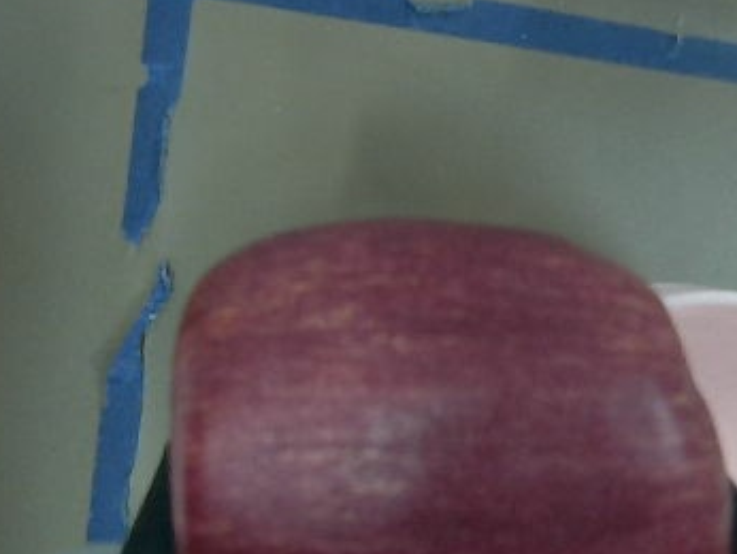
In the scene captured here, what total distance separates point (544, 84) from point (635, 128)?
0.093ft

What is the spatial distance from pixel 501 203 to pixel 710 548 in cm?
14.7

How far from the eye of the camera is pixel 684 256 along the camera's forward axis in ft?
0.88

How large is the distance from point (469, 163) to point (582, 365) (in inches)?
5.48

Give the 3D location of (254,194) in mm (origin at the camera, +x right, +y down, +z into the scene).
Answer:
(-27, -20, 238)

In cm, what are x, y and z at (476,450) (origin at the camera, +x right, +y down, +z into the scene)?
(1.1, 1.9, 10.7)

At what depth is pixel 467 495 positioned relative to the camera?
10.6cm

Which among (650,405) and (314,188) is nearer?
(650,405)

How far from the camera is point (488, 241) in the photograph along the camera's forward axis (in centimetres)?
12.8

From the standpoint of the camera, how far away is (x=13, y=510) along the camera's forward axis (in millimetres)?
247

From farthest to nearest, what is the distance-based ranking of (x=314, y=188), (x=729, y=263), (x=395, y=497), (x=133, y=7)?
(x=729, y=263)
(x=314, y=188)
(x=133, y=7)
(x=395, y=497)

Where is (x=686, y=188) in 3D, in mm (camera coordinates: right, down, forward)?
(84, -23, 263)

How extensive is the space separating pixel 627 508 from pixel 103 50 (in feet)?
0.53

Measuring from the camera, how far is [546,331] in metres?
0.12

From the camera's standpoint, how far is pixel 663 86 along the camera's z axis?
0.25 m

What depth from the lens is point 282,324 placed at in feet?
0.38

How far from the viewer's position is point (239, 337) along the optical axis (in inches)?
4.60

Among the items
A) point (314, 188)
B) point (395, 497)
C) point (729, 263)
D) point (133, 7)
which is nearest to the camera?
point (395, 497)

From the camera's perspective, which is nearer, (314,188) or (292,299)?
(292,299)

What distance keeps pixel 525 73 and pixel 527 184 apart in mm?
28

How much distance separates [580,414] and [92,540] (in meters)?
0.18

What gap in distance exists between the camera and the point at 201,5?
224 mm
